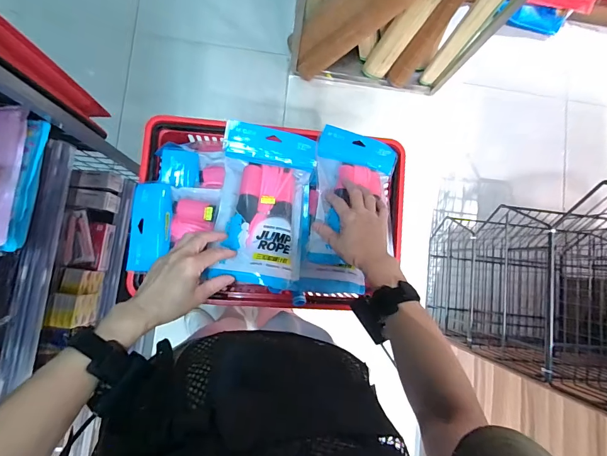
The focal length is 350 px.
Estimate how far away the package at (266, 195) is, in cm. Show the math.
Edges: (273, 128), (253, 284)
Physical size: about 24.7 cm
Size in pixels = sqrt((273 - 253)^2 + (284 - 128)^2) = 157 px
Distance from the camera = focal length * physical size / size in pixels = 350 * 24.7 / 157 = 55.1 cm
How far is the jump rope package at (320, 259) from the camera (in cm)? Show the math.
Edges: (361, 135), (322, 293)
Physical size: about 28.1 cm
Size in pixels = sqrt((361 - 322)^2 + (293 - 135)^2) = 163 px
Distance from the camera = focal length * physical size / size in pixels = 350 * 28.1 / 163 = 60.3 cm
